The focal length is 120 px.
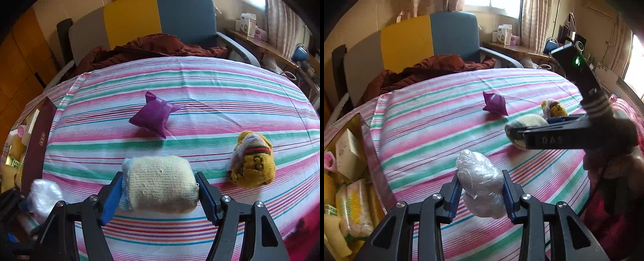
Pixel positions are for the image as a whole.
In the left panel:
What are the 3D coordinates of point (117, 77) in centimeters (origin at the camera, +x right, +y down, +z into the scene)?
(-11.0, -16.3, 27.7)

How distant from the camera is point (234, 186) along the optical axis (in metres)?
0.12

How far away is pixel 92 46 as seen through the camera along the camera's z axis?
61.9 cm

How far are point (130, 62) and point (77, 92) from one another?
0.590 feet

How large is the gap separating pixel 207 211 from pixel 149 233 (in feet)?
0.25

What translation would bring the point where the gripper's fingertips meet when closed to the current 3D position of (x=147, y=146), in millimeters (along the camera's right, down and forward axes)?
(-18, -28, 39)

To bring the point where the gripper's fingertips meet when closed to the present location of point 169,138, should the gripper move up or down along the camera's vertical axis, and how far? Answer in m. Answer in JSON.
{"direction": "up", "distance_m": 0.039}

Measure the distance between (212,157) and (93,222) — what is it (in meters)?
0.15

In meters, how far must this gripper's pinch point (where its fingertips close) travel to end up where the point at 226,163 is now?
0.09

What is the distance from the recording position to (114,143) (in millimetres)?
176

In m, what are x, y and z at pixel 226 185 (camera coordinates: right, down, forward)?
(0.081, 0.054, 0.127)

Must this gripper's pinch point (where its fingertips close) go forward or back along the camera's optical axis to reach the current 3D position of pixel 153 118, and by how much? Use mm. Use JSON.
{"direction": "forward", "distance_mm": 29}

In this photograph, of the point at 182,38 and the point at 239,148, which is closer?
the point at 239,148

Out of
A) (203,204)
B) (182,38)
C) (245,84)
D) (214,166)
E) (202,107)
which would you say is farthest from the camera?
(182,38)

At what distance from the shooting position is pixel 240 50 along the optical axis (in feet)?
1.19

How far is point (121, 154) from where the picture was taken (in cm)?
16.6

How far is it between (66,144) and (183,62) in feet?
1.11

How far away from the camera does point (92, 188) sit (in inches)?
5.61

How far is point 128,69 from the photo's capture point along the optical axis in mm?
291

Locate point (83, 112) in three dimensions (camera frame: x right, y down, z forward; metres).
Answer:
(-0.164, -0.061, 0.226)

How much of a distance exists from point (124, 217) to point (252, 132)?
183mm

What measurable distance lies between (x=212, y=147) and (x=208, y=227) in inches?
4.03

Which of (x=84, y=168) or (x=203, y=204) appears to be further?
(x=84, y=168)

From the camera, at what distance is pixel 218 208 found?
6.6 centimetres

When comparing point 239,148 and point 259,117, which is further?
point 259,117

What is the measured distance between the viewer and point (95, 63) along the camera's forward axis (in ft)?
1.41

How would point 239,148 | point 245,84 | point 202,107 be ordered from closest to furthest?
point 239,148 < point 202,107 < point 245,84
